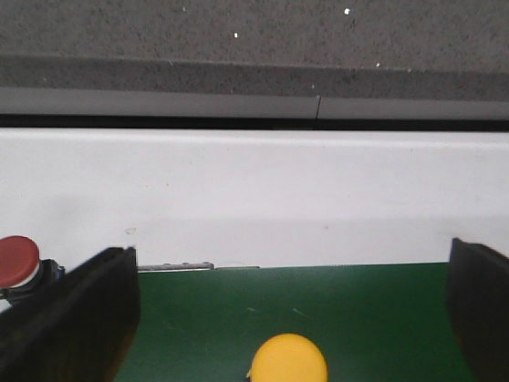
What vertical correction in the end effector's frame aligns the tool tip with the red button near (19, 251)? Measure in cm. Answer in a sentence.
For the arm to point straight at the red button near (19, 251), its up/down shift in the tool frame is 8.9 cm down.
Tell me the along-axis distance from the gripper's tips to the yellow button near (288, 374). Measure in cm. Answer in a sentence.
Only counting the approach direction, the yellow button near (288, 374) is forward of the fingertip plane by 5.3 cm.
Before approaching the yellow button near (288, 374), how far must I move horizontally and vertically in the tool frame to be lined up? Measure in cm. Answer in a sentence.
Aligning the claw with the yellow button near (288, 374) in the tool frame takes 0.1 cm left and 7.6 cm down.
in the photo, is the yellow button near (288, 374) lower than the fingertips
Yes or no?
Yes.
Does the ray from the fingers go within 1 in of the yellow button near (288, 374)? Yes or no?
no
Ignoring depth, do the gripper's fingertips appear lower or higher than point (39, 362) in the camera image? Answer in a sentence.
The gripper's fingertips are higher in the camera image.
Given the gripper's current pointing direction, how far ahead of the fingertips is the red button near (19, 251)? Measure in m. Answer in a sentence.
The along-axis distance from the fingertips to the red button near (19, 251) works out to 0.181 m.
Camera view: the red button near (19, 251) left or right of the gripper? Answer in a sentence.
For alignment with the red button near (19, 251), the direction of travel is left.
